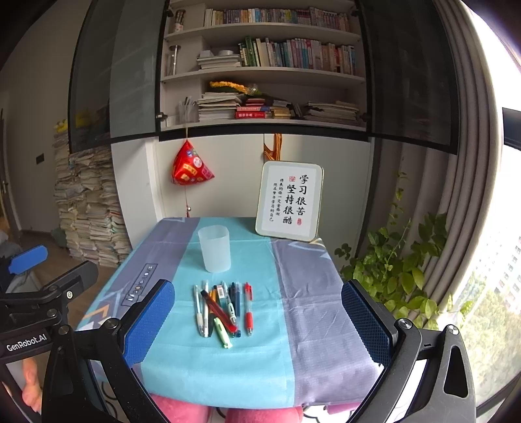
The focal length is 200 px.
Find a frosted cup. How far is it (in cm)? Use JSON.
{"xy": [214, 247], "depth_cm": 43.9}
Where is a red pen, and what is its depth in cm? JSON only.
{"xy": [248, 294], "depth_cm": 40.0}
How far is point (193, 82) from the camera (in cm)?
78.4
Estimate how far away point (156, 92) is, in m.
0.72
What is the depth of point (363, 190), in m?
0.93
